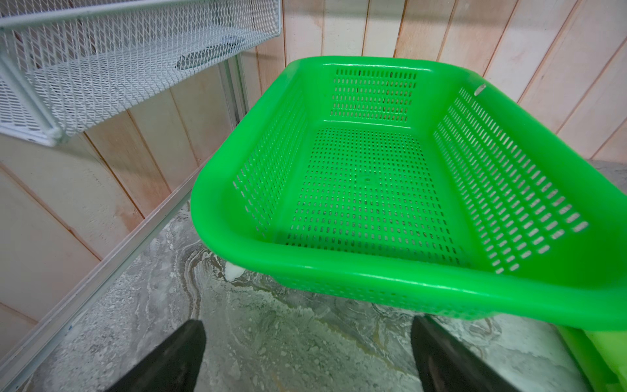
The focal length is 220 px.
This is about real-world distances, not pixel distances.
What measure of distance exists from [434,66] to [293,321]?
1.136ft

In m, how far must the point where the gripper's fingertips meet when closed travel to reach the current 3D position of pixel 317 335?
0.09

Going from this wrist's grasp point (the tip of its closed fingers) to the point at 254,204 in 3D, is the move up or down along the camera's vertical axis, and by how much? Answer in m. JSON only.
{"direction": "up", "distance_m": 0.046}

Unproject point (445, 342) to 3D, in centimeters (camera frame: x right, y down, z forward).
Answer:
(4.6, 4.6, 7.4)

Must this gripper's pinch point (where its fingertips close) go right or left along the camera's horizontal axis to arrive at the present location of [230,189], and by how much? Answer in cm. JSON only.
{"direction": "left", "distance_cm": 5.5}

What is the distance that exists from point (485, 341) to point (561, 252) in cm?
7.8

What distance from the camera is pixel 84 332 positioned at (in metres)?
0.17

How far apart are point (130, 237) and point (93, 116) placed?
0.16 m

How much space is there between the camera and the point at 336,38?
0.36m

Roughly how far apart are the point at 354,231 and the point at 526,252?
0.14 meters

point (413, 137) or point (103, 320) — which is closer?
point (103, 320)

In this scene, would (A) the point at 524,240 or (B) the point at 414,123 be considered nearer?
(A) the point at 524,240

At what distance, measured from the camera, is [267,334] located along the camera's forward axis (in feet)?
0.56

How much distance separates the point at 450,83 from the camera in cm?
29.2

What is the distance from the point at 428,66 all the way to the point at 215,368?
1.300 feet

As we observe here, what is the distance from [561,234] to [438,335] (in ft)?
0.47

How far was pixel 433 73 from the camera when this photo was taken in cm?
30.2

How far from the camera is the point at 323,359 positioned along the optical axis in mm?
159

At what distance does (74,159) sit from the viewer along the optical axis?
8.77 inches

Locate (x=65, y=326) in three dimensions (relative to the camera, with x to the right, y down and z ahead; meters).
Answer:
(-0.198, 0.097, 0.178)

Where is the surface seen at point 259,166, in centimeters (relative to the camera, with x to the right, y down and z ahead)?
(-4.5, -2.6, 19.7)

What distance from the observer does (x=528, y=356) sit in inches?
6.22

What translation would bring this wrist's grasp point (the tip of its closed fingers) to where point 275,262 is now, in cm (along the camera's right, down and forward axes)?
(-1.8, -2.0, 1.7)

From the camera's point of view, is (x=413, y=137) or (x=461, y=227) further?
(x=413, y=137)

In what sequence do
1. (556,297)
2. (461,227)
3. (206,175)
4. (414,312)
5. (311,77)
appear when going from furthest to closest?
(311,77) > (461,227) > (414,312) > (206,175) > (556,297)

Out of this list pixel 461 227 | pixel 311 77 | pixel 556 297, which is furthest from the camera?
pixel 311 77

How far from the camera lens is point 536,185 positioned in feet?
0.56
